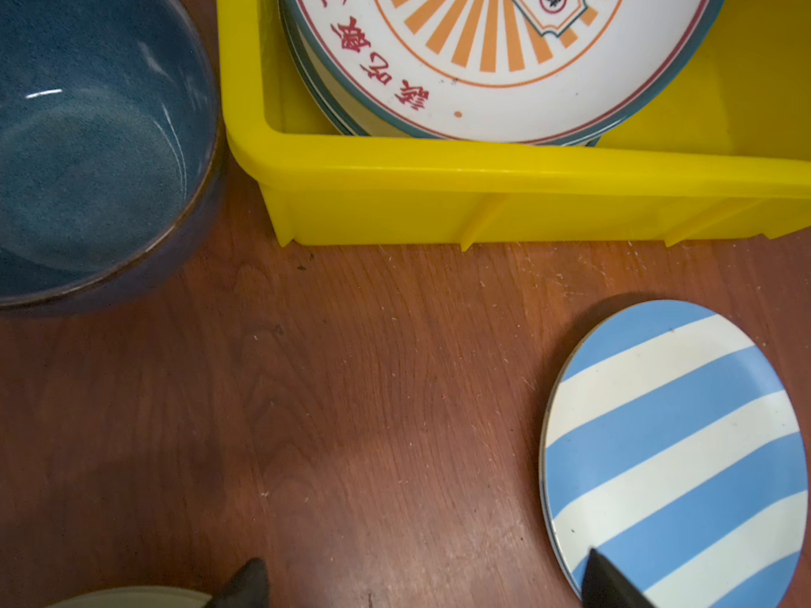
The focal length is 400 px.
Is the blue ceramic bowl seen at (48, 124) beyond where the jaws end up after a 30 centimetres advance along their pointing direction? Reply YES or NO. NO
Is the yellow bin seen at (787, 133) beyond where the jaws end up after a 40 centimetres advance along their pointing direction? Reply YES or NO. NO
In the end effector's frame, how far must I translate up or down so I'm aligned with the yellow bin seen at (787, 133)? The gripper's vertical error to the yellow bin seen at (787, 133), expressed in its own frame, is 9.0 centimetres up.
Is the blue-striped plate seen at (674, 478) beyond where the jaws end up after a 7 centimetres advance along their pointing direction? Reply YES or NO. YES
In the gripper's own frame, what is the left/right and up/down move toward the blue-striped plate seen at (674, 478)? To center the blue-striped plate seen at (674, 478) on the tool axis, the gripper moves 16.2 centimetres right and 9.7 centimetres down.
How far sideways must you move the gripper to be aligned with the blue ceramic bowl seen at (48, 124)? Roughly 17.6 centimetres left for the blue ceramic bowl seen at (48, 124).
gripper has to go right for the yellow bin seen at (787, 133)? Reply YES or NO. YES
